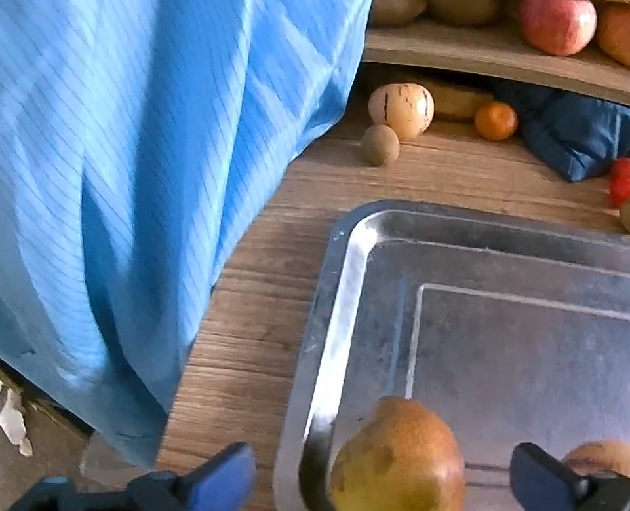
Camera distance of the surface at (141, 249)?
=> Roughly 264 millimeters from the viewpoint.
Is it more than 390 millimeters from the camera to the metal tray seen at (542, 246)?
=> No.
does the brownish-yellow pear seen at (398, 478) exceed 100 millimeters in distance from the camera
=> Yes.
